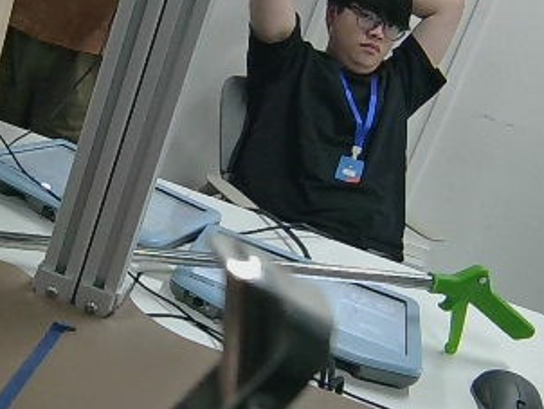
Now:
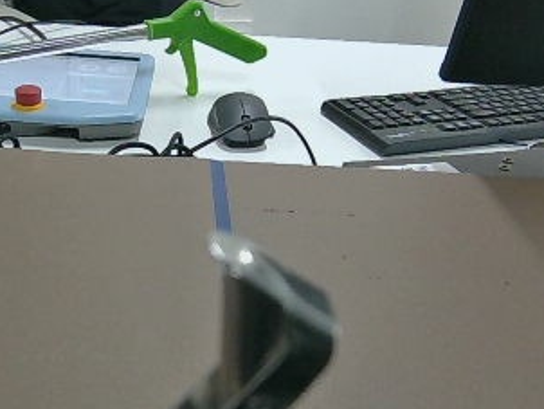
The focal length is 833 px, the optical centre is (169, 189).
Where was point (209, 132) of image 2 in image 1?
[476, 404]
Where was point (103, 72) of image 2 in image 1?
[373, 308]
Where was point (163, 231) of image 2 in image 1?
out of view
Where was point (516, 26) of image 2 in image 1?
out of view
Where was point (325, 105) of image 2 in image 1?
out of view
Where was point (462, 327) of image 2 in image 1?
out of view
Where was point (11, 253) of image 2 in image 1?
out of view
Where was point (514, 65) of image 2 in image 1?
out of view
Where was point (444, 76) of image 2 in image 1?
out of view
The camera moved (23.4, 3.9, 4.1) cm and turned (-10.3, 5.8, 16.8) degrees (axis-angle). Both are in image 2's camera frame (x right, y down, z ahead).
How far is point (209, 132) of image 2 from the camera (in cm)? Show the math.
In image 1: (476, 404)
Lens distortion: small
With the camera's turn undone = (476, 404) rotated by (10.3, -5.8, -16.8) degrees = (404, 167)
Disparity in x = 404 − 209 = 195 px
Pixels from centre = 404 − 169 = 235 px
Depth = (focal length × move right − pixels from centre × move ahead) ÷ disparity = (833 × 23.4 − 235 × 4.1) ÷ 195 = (19492.2 − 963.5) ÷ 195 = 18528.7 ÷ 195 = 95.0 cm
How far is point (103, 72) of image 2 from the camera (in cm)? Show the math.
In image 1: (373, 308)
Lens distortion: small
With the camera's turn undone = (373, 308) rotated by (10.3, -5.8, -16.8) degrees = (289, 108)
Disparity in x = 289 − 103 = 186 px
Pixels from centre = 289 − 169 = 120 px
Depth = (focal length × move right − pixels from centre × move ahead) ÷ disparity = (833 × 23.4 − 120 × 4.1) ÷ 186 = (19492.2 − 492) ÷ 186 = 19000.2 ÷ 186 = 102.2 cm
